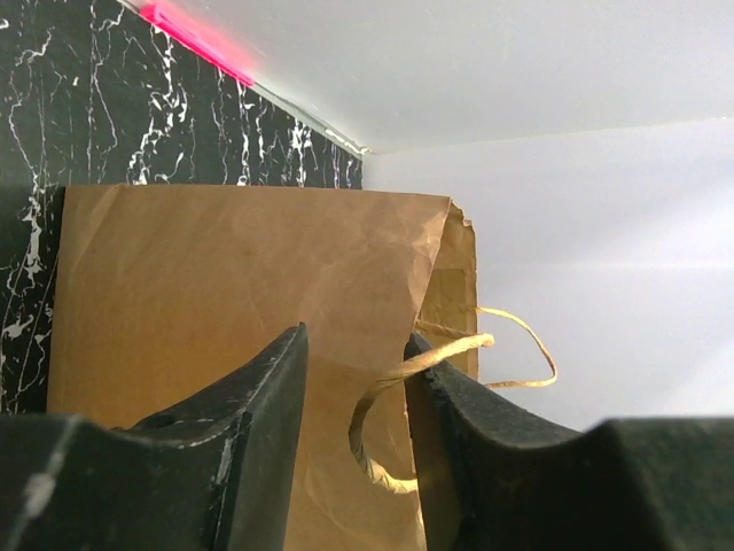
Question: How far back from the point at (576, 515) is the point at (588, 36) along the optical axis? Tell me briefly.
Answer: Roughly 49.5 cm farther from the camera.

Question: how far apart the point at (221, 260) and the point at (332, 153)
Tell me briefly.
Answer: Close to 58.2 cm.

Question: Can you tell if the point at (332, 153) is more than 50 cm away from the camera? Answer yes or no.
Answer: yes

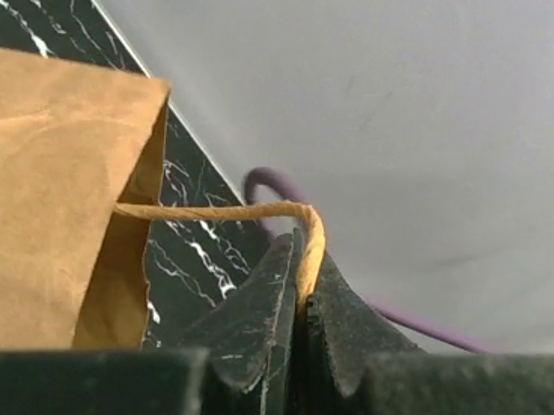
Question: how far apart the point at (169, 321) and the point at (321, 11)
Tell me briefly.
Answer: Close to 36.5 cm.

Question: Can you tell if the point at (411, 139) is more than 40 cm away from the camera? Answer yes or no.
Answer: yes

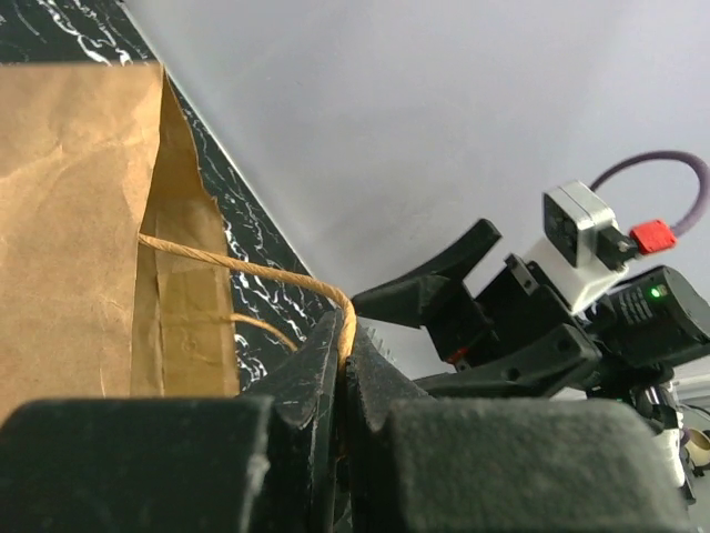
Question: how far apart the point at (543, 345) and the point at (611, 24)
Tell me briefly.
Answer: Close to 45.1 cm.

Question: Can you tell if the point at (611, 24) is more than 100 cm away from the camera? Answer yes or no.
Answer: no

